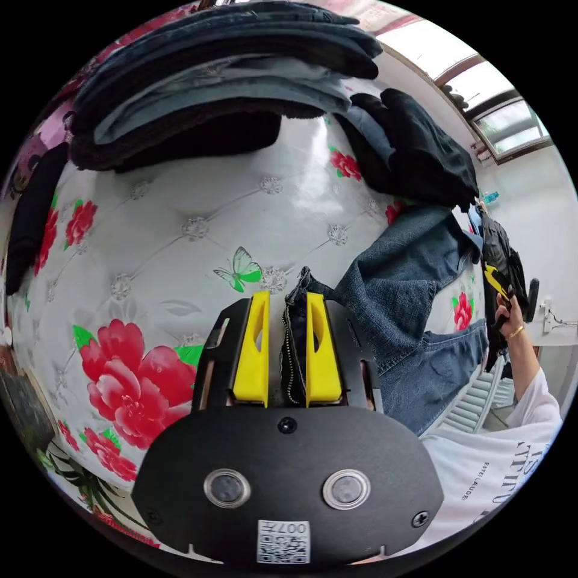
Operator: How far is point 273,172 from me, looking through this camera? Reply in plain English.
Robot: Point 273,172 appears at a camera distance of 0.227 meters.
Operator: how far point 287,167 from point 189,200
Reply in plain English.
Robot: Between point 287,167 and point 189,200, the distance is 0.164 meters.
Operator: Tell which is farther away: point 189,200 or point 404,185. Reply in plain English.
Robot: Between point 189,200 and point 404,185, the object deeper in the scene is point 404,185.
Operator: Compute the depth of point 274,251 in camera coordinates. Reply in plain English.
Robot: From where the picture was taken, point 274,251 is about 0.213 meters away.
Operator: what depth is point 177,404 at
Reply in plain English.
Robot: Seen from the camera, point 177,404 lies at a depth of 0.153 meters.
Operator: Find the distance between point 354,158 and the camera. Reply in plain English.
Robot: Measured from the camera, point 354,158 is 0.290 meters away.
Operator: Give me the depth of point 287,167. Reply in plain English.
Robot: Point 287,167 lies at roughly 0.236 meters from the camera.
